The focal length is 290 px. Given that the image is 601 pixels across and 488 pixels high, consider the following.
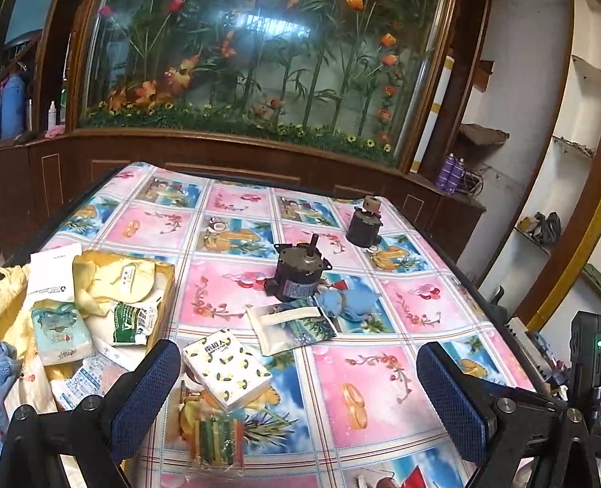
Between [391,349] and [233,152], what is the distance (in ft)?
3.768

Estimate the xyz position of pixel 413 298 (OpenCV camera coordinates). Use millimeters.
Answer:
(184, 85, 432)

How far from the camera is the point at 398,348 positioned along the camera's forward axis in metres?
0.328

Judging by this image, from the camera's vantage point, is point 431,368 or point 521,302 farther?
point 521,302

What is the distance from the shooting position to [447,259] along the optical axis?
565 millimetres

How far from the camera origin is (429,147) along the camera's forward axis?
1.536 metres

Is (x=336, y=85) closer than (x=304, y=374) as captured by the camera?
No

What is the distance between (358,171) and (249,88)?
681 millimetres

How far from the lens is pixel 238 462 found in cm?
17.1

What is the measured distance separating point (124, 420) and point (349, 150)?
1489 mm

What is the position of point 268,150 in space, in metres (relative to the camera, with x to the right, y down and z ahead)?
(-0.148, -0.435, 1.264)

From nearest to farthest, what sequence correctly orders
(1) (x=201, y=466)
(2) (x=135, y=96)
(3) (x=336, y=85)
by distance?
(1) (x=201, y=466), (2) (x=135, y=96), (3) (x=336, y=85)

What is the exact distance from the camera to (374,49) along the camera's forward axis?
116.4cm

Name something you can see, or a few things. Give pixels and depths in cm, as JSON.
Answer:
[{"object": "yellow tray", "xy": [170, 289], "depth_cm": 26.8}, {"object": "table", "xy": [395, 288], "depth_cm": 44.6}]

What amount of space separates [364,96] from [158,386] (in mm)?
1527

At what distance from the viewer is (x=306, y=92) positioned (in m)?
1.255

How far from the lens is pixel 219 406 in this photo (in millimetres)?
211

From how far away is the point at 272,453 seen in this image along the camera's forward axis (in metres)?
0.185
